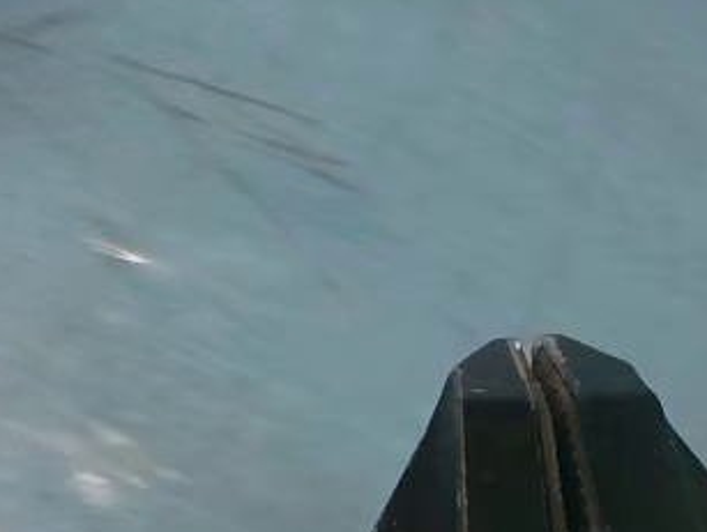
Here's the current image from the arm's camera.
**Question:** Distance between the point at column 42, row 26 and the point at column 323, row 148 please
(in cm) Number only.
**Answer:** 7

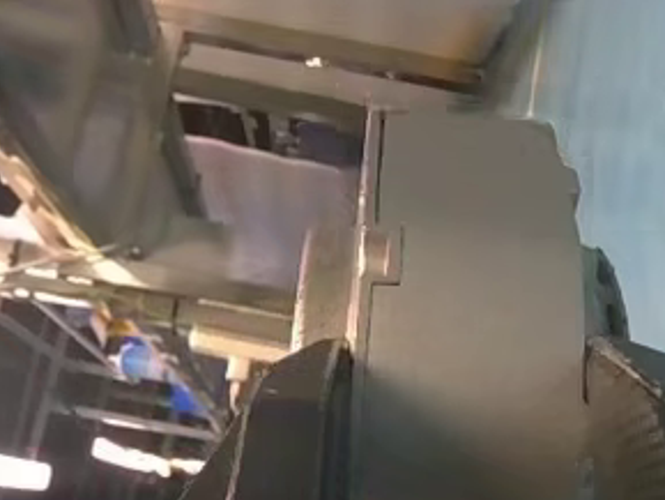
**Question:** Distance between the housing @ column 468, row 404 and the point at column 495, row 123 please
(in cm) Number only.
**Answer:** 5

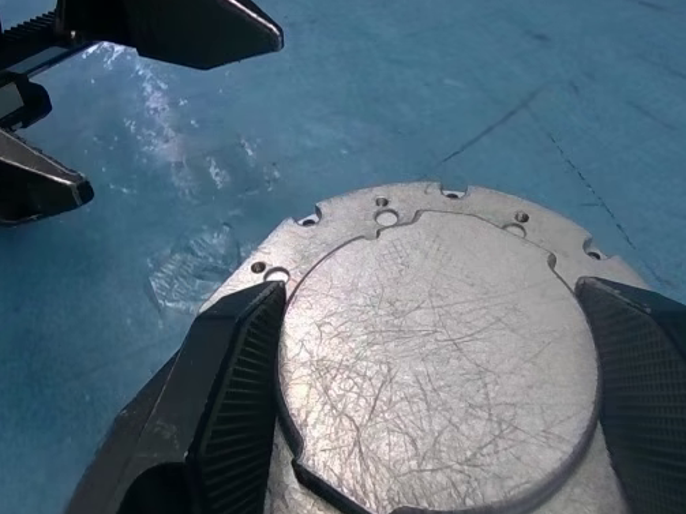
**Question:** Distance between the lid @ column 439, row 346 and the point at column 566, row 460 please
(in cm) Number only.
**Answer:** 3

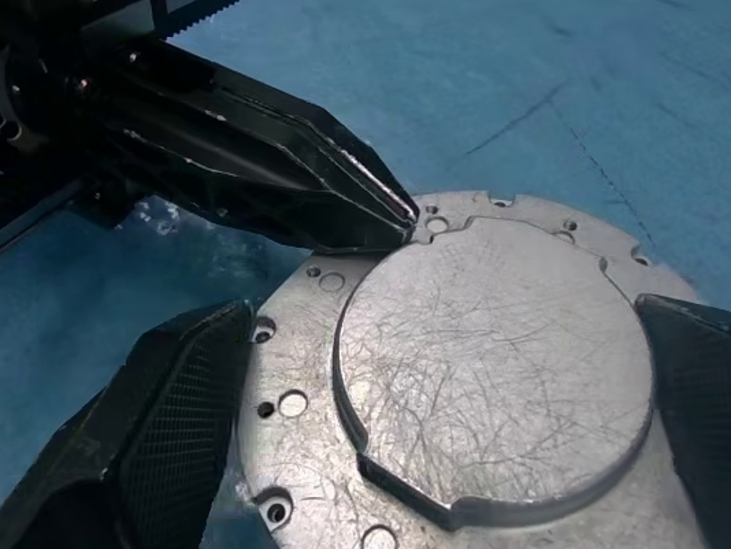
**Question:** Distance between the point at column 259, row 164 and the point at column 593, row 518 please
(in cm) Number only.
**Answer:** 8

